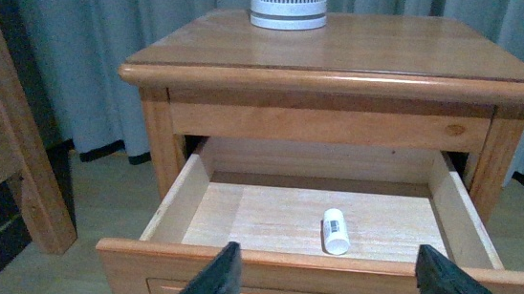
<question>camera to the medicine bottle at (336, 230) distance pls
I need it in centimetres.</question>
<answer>44.3</answer>
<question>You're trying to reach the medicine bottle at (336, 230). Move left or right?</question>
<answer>right</answer>
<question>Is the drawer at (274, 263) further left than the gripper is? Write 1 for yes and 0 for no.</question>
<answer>1</answer>
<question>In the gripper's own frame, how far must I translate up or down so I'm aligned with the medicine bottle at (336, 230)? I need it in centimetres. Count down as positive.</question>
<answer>20.5</answer>
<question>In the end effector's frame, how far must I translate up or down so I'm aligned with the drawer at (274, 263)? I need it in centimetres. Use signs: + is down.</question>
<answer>13.4</answer>
